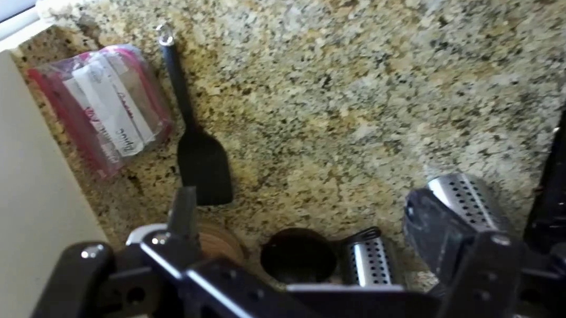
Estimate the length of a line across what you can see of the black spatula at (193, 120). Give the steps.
Real size ≈ 33.7 cm
Opposite edges: (171, 28), (213, 205)
Apparent size = sqrt((213 - 171)^2 + (205 - 28)^2) = 182 px
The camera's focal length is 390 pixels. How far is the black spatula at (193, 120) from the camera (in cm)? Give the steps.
Distance from the camera = focal length * real size / apparent size = 390 * 33.7 / 182 = 72.2 cm
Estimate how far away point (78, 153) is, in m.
0.638
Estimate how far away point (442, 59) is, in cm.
56.9
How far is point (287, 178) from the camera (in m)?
0.731
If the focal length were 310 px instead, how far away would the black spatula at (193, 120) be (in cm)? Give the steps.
Distance from the camera = focal length * real size / apparent size = 310 * 33.7 / 182 = 57.4 cm
